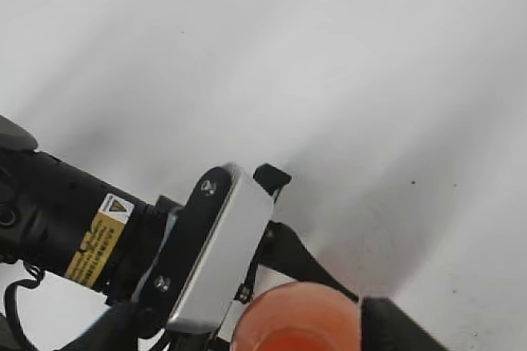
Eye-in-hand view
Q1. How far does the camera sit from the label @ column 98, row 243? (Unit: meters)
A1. roughly 0.257 m

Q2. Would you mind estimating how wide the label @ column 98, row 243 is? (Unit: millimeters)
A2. roughly 15 mm

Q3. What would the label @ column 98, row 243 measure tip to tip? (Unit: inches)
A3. roughly 1.9 in

